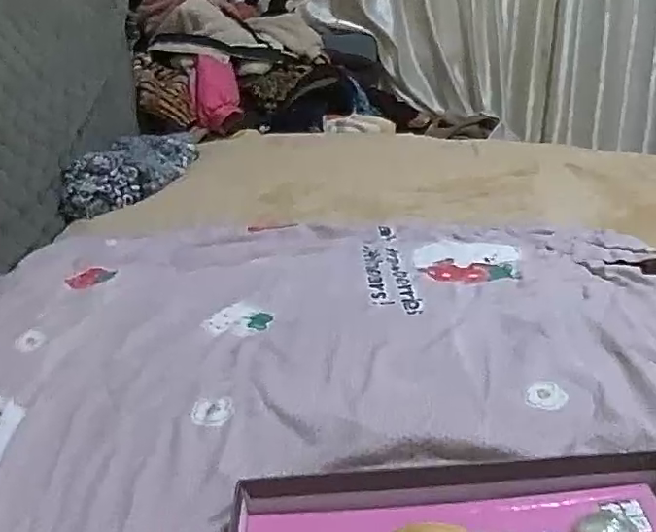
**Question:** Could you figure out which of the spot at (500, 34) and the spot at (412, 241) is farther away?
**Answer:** The spot at (500, 34)

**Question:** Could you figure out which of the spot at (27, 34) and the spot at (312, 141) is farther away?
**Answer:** The spot at (312, 141)

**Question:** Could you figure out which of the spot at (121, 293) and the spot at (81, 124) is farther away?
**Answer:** The spot at (81, 124)

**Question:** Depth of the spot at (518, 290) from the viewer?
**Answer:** Roughly 64.0 cm

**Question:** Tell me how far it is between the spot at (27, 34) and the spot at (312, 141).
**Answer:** Roughly 74.9 cm

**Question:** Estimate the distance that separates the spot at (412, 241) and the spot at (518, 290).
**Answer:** Roughly 18.7 cm

